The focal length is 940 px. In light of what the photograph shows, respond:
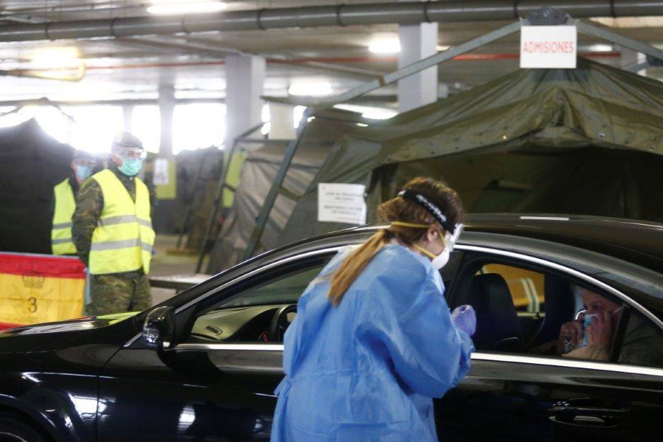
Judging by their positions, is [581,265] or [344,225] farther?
[344,225]

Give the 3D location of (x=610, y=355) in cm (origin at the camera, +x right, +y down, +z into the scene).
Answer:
(87, 42, 295)

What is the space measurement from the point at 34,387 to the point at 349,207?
4367 millimetres

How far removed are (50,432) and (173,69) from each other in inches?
873

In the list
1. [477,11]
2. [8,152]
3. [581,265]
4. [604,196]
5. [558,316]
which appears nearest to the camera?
[581,265]

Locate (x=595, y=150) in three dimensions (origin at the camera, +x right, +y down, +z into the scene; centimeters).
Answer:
(238, -63, 849)

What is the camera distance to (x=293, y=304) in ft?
13.5

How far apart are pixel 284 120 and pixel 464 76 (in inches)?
431

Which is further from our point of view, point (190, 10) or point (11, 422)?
point (190, 10)

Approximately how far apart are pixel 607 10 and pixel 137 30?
6466mm

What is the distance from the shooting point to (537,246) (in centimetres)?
311

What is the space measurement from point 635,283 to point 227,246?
11957 mm

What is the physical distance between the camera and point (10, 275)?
8.16 metres

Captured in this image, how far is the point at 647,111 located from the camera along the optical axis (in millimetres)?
7155

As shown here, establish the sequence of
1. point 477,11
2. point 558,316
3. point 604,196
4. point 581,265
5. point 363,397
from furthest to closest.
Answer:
1. point 477,11
2. point 604,196
3. point 558,316
4. point 581,265
5. point 363,397

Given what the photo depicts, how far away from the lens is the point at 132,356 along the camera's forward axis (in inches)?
147

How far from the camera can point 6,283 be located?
817cm

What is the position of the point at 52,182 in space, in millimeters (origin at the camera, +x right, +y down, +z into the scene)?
(-4204, -578, 14287)

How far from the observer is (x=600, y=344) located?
3132 mm

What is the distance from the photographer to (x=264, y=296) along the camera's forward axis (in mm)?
4599

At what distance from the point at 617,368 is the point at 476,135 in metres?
4.57

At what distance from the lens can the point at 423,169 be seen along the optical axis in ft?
26.5

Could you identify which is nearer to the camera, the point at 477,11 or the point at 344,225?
the point at 344,225
